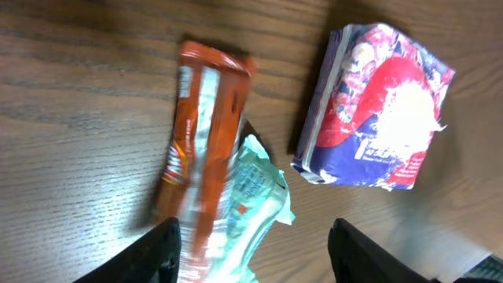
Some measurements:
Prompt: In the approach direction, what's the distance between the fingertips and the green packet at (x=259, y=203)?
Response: 6.7 centimetres

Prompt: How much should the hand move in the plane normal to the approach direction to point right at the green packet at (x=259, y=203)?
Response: right 0.5 centimetres and down 4.2 centimetres

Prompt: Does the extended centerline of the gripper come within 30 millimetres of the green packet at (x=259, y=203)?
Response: no

